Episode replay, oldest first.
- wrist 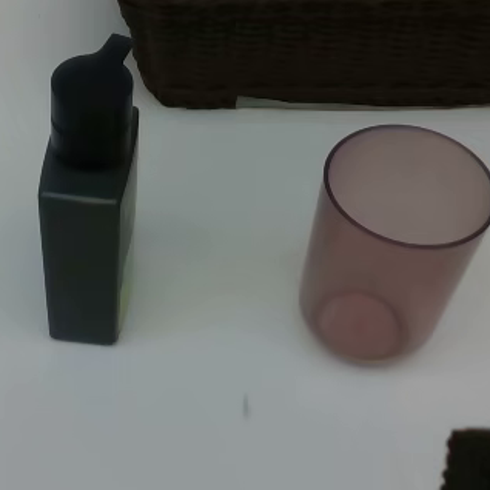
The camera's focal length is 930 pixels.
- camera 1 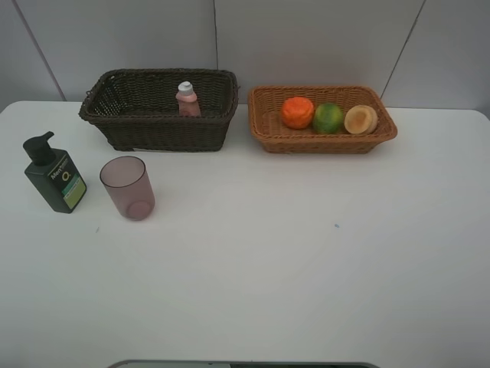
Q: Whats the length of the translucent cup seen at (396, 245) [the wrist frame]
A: approximately 0.110 m
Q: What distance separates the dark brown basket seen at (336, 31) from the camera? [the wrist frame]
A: approximately 0.493 m
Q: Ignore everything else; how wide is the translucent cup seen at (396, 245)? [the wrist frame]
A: approximately 0.066 m
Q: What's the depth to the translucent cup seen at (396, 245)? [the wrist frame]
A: approximately 0.359 m
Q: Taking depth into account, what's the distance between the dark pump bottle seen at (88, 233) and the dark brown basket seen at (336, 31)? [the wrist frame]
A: approximately 0.200 m
